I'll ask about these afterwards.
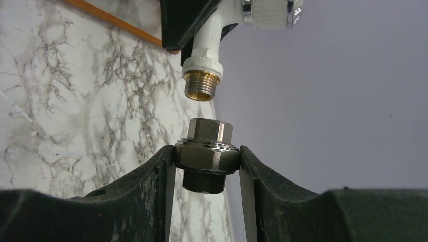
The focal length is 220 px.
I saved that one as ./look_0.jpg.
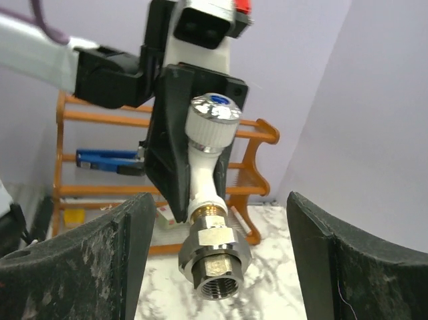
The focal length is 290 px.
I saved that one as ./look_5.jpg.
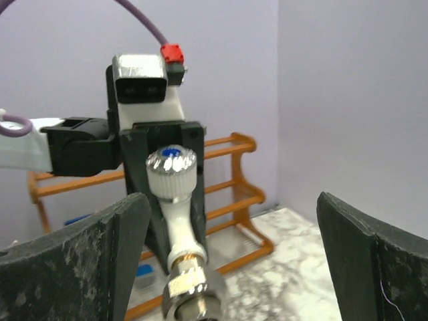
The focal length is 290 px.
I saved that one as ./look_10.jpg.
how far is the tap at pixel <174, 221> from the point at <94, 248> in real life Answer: 138mm.
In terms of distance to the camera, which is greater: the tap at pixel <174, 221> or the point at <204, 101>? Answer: The point at <204, 101>.
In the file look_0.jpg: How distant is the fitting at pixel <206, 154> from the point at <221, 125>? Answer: 20mm.
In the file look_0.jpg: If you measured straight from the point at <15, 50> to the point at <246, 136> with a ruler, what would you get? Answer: 602mm.
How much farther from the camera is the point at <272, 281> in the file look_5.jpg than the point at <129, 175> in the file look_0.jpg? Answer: 593mm.
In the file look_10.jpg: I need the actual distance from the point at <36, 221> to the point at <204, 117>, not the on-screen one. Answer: 497mm.
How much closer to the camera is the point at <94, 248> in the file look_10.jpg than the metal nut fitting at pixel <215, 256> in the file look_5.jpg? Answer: 58mm.
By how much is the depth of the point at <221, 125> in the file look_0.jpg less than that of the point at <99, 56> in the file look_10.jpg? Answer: 563mm.
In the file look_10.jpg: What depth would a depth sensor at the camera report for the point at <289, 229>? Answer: 884mm.
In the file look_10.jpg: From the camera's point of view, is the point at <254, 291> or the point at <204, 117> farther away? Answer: The point at <204, 117>.
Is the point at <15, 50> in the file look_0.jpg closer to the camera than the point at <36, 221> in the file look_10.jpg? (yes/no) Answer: Yes.
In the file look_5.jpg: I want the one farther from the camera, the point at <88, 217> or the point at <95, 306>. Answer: The point at <88, 217>.
